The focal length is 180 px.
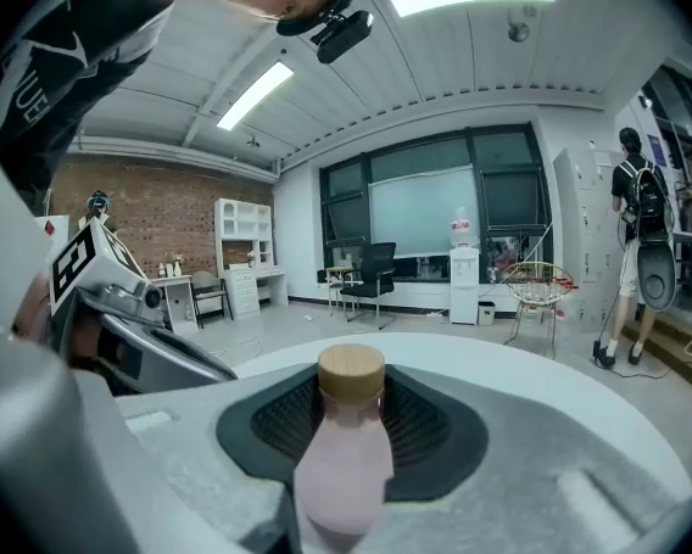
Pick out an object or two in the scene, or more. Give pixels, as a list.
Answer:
- container (341,454)
- round tan cap (351,373)

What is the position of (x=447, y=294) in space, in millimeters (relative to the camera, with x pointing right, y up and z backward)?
(1276, -219, -2127)

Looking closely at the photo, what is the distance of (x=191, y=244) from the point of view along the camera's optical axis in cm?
242.4

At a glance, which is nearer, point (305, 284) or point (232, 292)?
point (232, 292)

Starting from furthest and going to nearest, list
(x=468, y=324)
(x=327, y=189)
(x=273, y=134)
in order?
(x=327, y=189)
(x=273, y=134)
(x=468, y=324)

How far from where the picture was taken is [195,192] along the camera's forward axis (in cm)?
238.4

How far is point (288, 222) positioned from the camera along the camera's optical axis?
3.499 metres

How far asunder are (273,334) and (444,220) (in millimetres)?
2687

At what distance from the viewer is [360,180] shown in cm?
297.7

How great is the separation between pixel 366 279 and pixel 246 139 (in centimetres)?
297.6

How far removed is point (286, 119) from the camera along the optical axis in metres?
2.143

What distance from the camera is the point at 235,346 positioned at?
1711mm

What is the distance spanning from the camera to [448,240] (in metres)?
2.359

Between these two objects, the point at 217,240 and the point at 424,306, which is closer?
the point at 424,306

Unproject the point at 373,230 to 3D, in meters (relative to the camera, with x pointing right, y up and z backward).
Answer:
(0.447, 0.764, -2.955)

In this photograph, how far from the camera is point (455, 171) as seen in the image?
215.1cm

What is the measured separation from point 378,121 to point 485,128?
1568 mm

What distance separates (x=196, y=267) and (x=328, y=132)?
3039 mm
